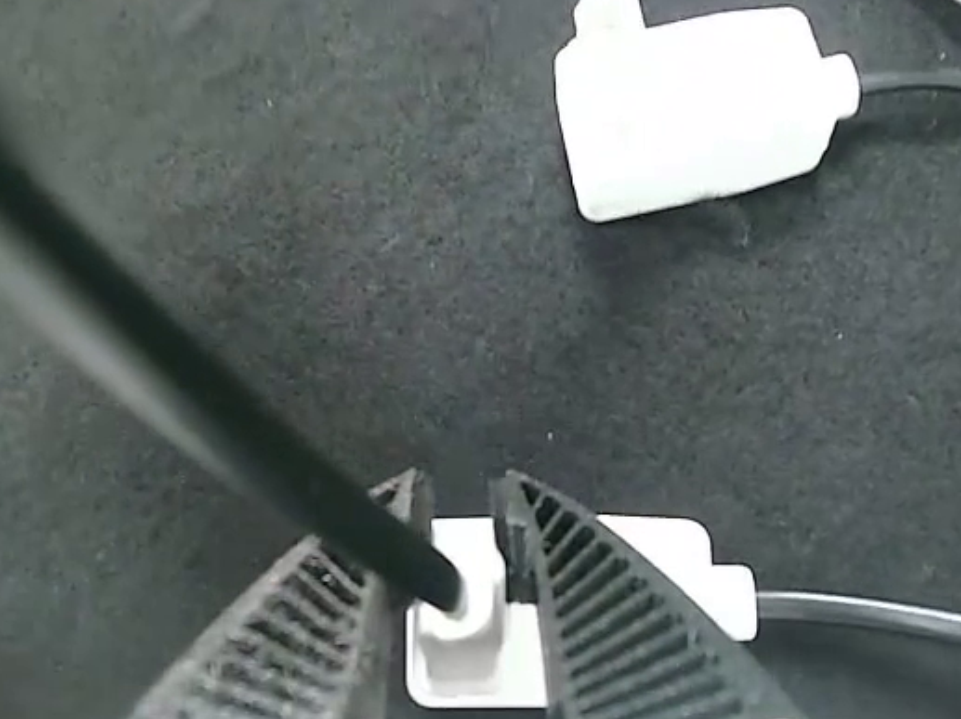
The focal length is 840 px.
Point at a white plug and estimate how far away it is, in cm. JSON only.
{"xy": [724, 104], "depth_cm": 15.5}
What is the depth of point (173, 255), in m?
0.178
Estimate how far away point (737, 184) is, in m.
0.166
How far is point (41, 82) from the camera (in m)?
0.193
